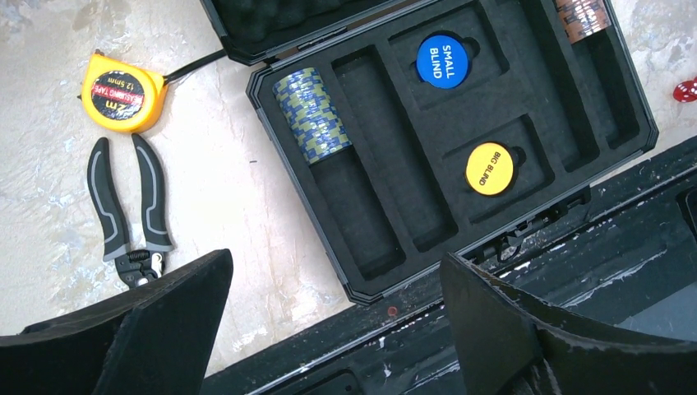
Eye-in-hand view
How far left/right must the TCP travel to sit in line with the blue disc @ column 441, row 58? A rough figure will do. 9 cm right.
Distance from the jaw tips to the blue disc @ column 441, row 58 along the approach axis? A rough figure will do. 22 cm.
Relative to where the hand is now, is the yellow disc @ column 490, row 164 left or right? Right.
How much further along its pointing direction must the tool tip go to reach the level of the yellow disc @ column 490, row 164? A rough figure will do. 16 cm.
